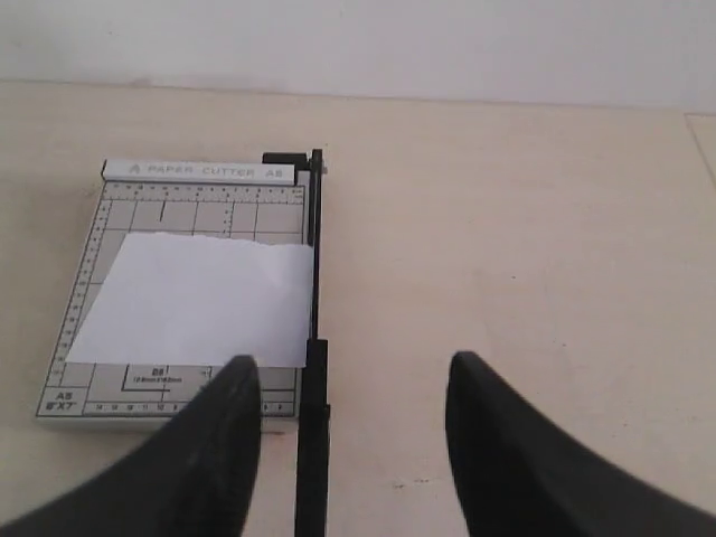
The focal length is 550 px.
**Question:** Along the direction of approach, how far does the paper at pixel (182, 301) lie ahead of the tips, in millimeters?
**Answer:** 280 millimeters

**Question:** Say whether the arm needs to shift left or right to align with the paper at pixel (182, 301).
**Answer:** Left

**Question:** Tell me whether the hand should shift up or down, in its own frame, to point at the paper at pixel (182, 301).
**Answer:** Down

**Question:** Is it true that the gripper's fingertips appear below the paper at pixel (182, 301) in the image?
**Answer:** Yes

